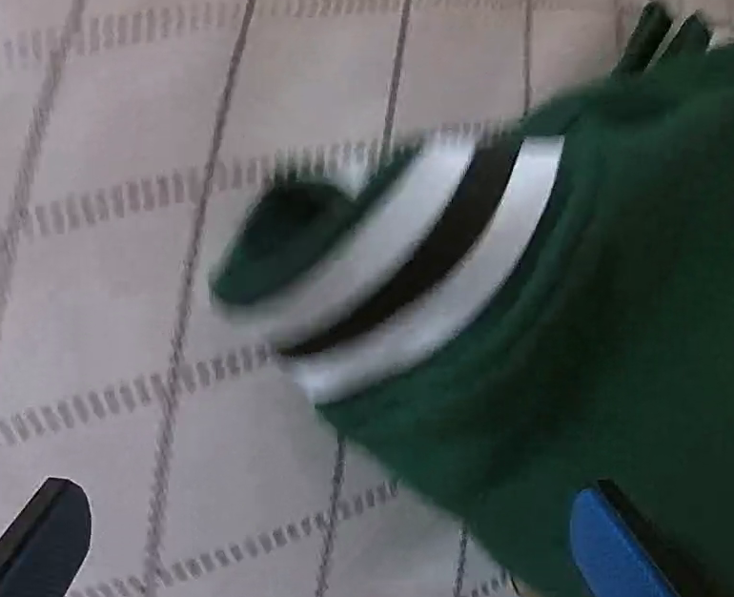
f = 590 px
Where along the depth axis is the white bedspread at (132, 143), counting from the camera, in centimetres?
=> Approx. 20.2 cm
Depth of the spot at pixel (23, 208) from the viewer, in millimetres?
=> Approx. 183 mm
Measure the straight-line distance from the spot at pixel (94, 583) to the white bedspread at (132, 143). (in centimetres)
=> Approx. 17.3 cm
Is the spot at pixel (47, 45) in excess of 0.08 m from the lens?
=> Yes
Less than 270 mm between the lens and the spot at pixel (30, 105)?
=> Yes
